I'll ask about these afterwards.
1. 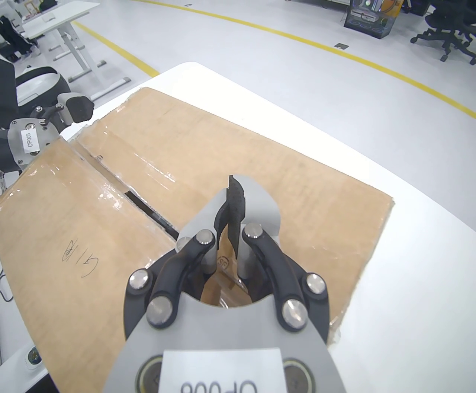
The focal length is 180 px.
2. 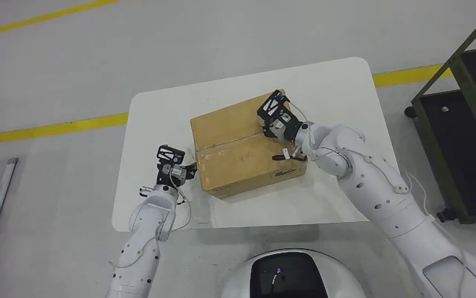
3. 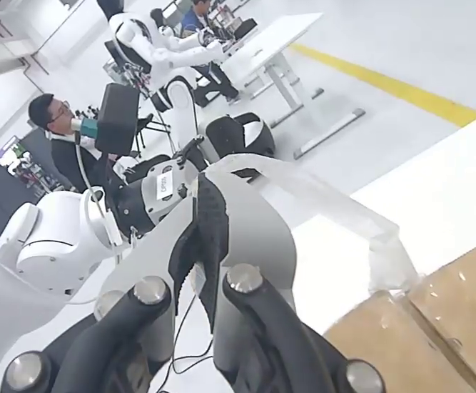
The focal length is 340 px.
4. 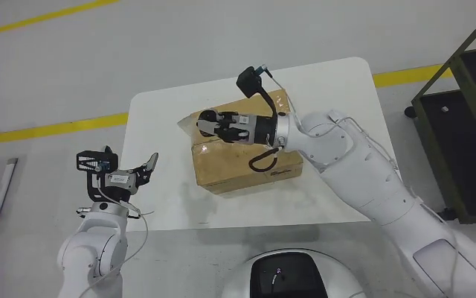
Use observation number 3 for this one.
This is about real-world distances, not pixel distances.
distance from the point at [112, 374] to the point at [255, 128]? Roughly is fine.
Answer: About 2244 millimetres, straight-line.
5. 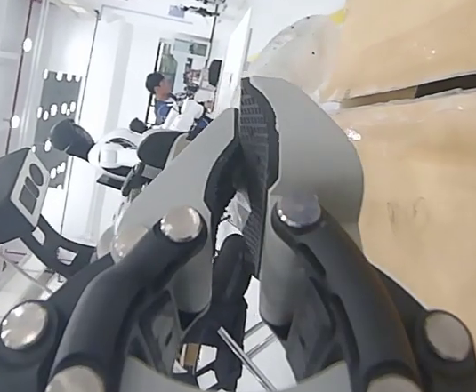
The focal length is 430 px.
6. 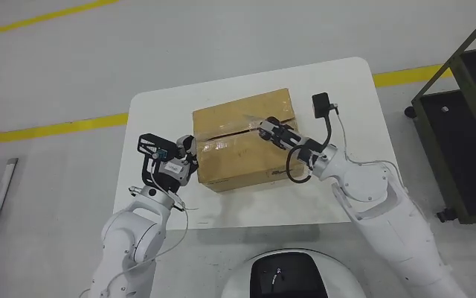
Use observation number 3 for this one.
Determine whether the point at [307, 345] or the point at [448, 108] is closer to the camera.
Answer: The point at [307, 345] sits closer.
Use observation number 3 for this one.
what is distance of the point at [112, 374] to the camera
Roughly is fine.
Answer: Roughly 67 millimetres from the viewpoint.
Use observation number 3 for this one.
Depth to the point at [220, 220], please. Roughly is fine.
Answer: Close to 104 millimetres.
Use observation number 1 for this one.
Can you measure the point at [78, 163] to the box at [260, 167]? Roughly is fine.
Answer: 182 millimetres or so.
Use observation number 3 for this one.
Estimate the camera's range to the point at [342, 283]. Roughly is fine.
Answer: Close to 534 millimetres.
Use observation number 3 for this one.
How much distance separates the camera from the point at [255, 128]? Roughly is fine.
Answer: It's roughly 2258 millimetres from the lens.
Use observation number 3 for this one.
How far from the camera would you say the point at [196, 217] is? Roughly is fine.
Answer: I'd estimate 112 millimetres.
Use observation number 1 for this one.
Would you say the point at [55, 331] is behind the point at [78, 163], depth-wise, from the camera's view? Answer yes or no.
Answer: no
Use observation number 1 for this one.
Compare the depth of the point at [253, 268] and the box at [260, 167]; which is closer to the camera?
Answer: That would be the point at [253, 268].
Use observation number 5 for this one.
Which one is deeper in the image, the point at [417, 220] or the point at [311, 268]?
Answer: That's the point at [417, 220].
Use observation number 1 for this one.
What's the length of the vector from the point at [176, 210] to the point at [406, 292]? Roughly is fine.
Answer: The distance is about 326 millimetres.
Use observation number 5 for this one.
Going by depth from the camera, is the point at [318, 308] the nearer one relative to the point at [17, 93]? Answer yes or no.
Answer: yes
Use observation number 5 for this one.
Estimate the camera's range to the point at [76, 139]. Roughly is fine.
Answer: Approximately 2139 millimetres.
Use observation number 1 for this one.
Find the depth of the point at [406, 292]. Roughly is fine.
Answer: The point at [406, 292] sits about 225 millimetres away.
